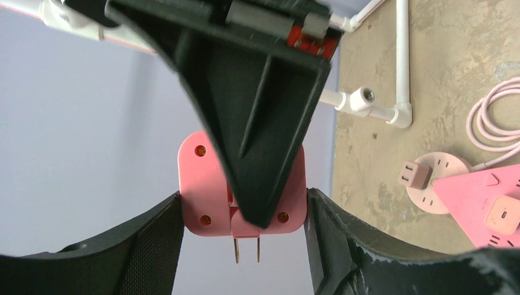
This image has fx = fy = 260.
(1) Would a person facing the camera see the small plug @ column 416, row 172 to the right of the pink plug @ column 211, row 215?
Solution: no
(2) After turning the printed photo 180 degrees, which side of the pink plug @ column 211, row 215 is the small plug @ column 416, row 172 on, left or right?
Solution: left
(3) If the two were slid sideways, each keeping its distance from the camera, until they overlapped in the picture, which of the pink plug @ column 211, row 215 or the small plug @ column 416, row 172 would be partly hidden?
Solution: the small plug
